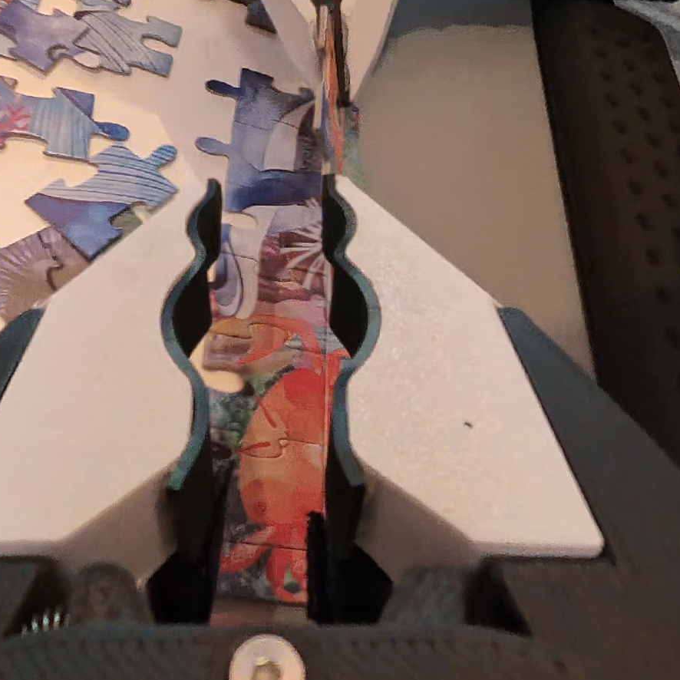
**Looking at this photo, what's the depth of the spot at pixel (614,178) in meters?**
0.329 m

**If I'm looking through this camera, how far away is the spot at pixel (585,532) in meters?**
0.071 m

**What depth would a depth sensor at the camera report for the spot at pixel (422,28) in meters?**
0.346 m

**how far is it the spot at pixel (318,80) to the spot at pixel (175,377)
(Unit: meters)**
0.133 m

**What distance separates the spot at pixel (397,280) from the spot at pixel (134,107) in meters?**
0.194 m

